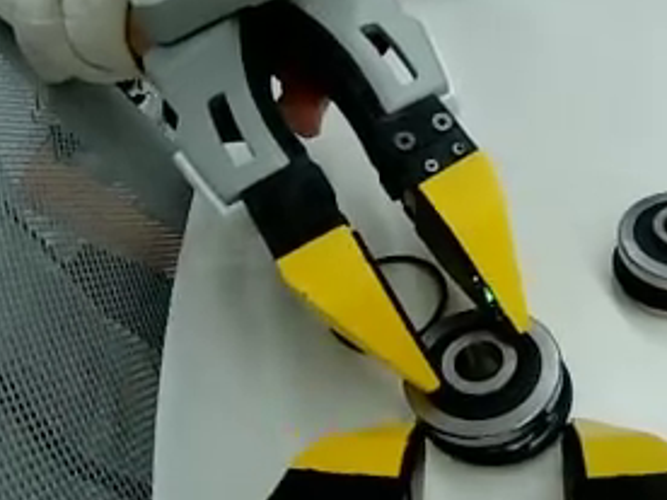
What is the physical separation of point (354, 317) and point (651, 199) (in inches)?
4.06

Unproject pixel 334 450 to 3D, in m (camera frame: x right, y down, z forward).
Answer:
(-0.002, 0.041, 0.101)

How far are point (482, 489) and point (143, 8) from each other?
160mm

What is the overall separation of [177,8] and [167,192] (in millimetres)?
180

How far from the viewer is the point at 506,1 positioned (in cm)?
38.8

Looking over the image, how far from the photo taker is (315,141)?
290mm

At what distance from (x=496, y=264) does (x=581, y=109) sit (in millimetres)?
150

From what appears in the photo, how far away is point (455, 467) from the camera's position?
0.408 ft

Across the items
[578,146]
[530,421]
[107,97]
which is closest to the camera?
[530,421]

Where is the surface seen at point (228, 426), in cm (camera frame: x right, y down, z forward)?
(-3.7, 5.8, 16.2)

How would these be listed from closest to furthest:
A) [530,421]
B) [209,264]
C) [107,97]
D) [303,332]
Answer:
1. [530,421]
2. [303,332]
3. [209,264]
4. [107,97]

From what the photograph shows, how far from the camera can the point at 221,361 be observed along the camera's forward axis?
0.185 meters

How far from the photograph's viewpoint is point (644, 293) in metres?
0.130

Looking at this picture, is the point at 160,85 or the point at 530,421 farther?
the point at 160,85

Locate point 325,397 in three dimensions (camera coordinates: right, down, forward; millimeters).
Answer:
(-4, 46, 157)

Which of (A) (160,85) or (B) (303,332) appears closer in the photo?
(A) (160,85)

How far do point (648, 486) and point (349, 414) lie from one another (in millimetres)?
95

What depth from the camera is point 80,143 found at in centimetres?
26.7

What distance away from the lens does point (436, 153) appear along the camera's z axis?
12.9 centimetres

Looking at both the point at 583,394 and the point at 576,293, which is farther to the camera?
the point at 576,293

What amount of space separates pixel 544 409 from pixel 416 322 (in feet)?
0.202

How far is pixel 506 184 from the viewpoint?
202mm

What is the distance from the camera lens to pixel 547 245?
169 millimetres
